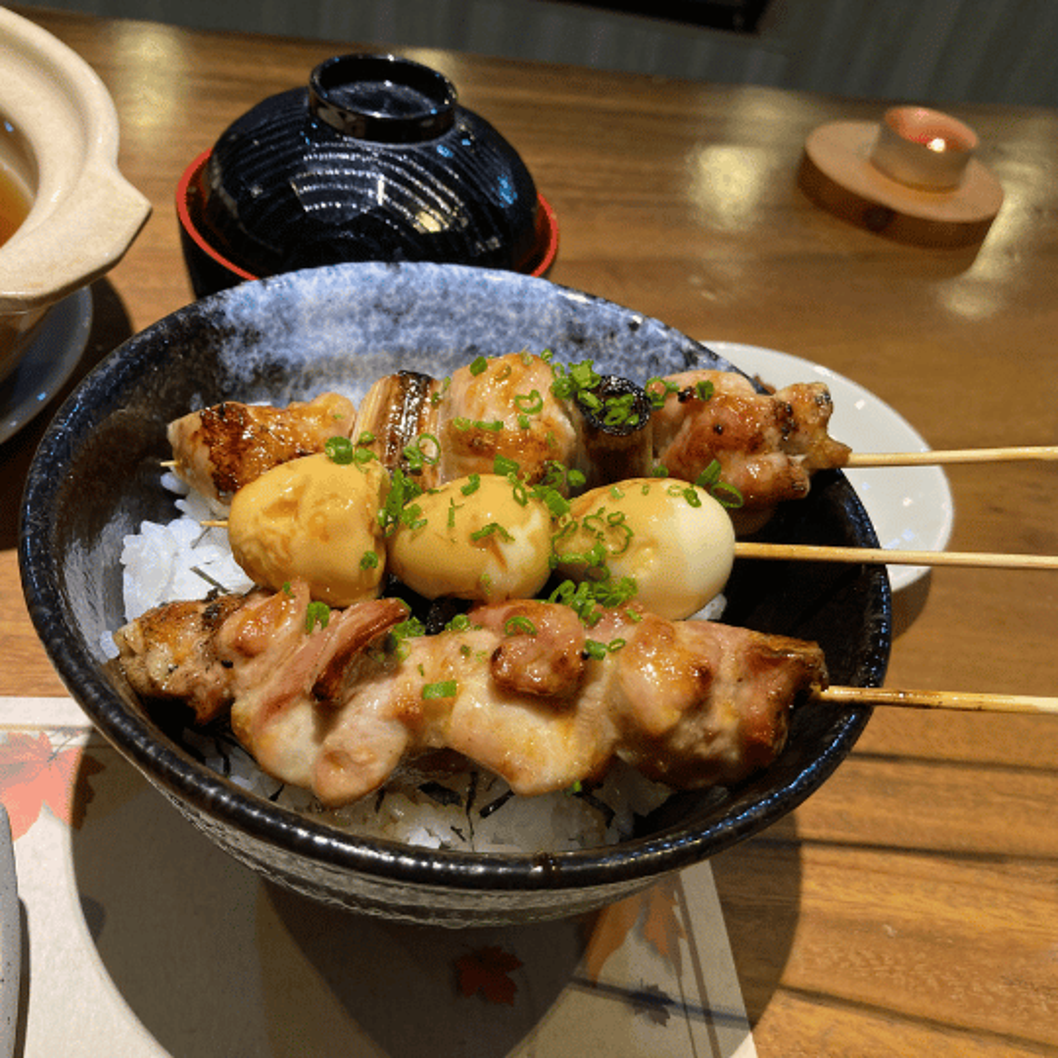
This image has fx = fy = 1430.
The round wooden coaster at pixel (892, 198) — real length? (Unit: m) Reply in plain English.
The longest side of the round wooden coaster at pixel (892, 198) is approximately 0.079 m.

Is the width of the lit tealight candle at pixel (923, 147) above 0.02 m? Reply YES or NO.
YES.

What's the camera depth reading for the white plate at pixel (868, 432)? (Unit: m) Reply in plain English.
The distance between the camera and the white plate at pixel (868, 432) comes out to 0.451 m.

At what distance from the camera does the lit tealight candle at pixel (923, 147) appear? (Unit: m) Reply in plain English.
In camera coordinates, the lit tealight candle at pixel (923, 147) has a depth of 0.554 m.

